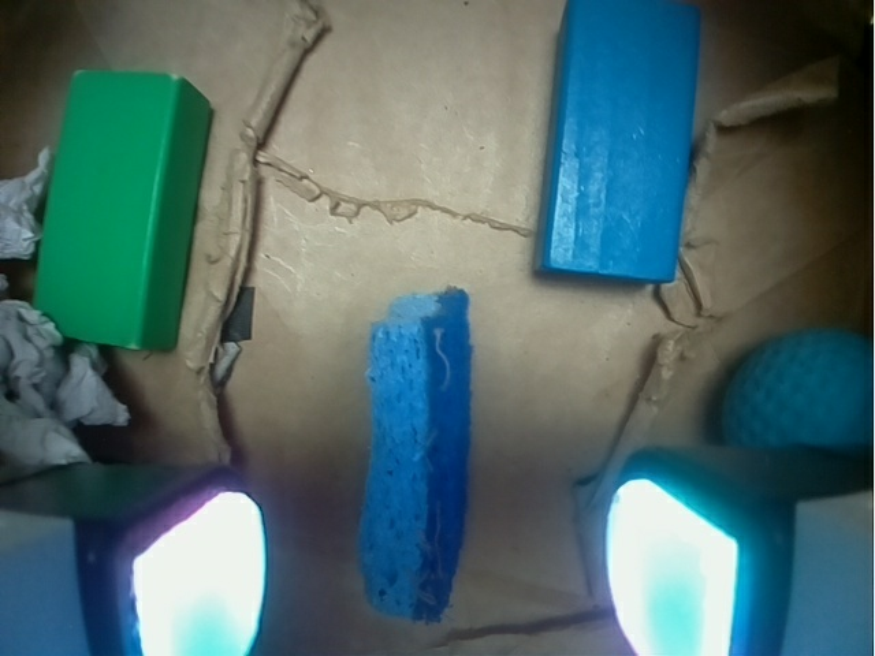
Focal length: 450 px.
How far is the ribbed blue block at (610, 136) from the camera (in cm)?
9.6
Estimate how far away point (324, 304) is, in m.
0.112
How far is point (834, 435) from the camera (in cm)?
7.7
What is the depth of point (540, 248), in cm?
9.8
